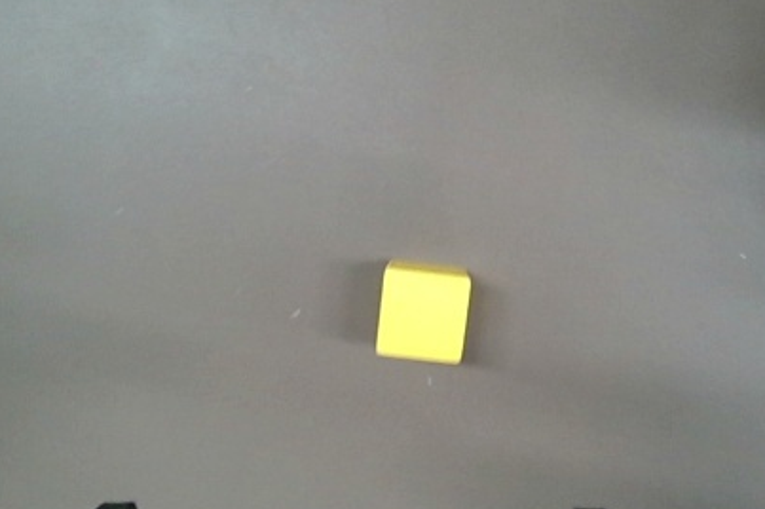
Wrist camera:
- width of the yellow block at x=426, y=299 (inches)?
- Approx. 1.9 in
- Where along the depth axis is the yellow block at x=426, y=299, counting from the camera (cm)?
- Approx. 42.4 cm
